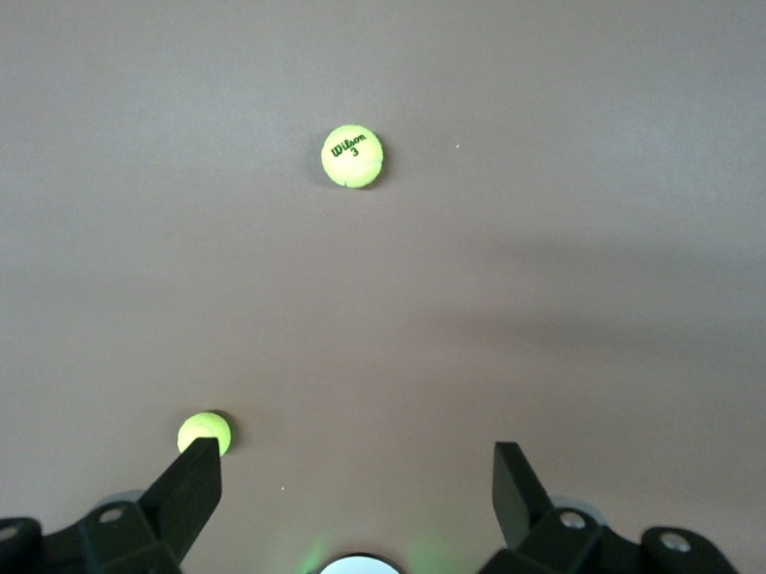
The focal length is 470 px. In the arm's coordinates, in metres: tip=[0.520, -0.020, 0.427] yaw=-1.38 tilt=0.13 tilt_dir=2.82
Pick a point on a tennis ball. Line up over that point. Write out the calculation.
Tennis ball: pixel (352, 150)
Going straight down, the gripper lands at: (399, 273)
Error right in the image ≈ -0.047 m
Error up in the image ≈ 0.146 m
Image right, in the arm's axes = (cos(yaw), sin(yaw)) = (cos(-1.38), sin(-1.38)) = (0.190, -0.982)
Image up, in the arm's axes = (-sin(yaw), cos(yaw)) = (0.982, 0.190)
Move = error right * image right + error up * image up = -0.047 * (0.190, -0.982) + 0.146 * (0.982, 0.190) = (0.134, 0.074) m
New position = tip + move = (0.520, -0.020) + (0.134, 0.074) = (0.654, 0.054) m
Distance to move = sqrt(0.134^2 + 0.074^2) = 0.153 m
Lined up before moving (within 0.02 m)? 0.153 >= 0.02, so no
